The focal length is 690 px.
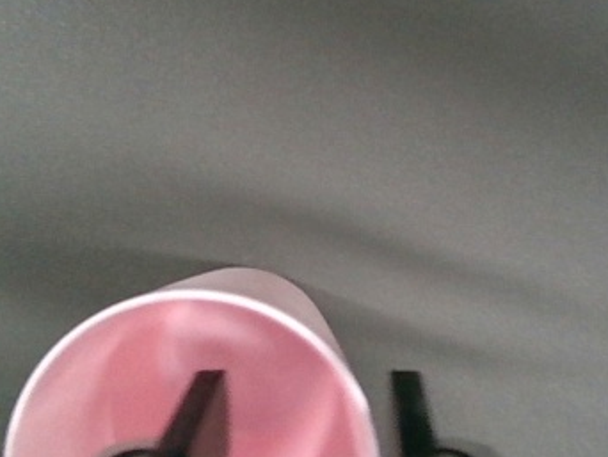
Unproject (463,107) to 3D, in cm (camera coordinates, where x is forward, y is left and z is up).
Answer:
(21.6, -5.1, 3.9)

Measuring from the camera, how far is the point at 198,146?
0.22 meters

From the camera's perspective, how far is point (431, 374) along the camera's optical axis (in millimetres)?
226

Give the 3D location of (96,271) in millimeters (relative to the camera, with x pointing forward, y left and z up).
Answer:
(224, 66, -13)

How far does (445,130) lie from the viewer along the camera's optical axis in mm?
217

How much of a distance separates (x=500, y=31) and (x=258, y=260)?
10.7 centimetres

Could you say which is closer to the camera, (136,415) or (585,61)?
(136,415)

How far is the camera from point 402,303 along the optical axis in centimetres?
22.4

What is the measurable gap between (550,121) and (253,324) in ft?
0.38

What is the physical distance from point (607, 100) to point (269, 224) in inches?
4.58

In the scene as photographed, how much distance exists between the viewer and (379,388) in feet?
0.74

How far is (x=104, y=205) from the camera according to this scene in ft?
0.73

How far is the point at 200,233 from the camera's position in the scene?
0.22 meters

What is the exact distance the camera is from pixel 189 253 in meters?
0.22

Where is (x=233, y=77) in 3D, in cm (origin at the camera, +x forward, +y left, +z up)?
(21.6, 2.2, 4.8)

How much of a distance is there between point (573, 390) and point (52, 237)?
0.18m

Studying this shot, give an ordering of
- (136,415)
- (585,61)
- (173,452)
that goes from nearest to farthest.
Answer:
(173,452) < (136,415) < (585,61)

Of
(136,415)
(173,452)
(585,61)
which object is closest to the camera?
(173,452)

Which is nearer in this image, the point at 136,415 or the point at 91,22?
the point at 136,415

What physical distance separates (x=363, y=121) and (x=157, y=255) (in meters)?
0.08

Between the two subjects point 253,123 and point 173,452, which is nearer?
point 173,452

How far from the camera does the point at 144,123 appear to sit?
0.22 meters
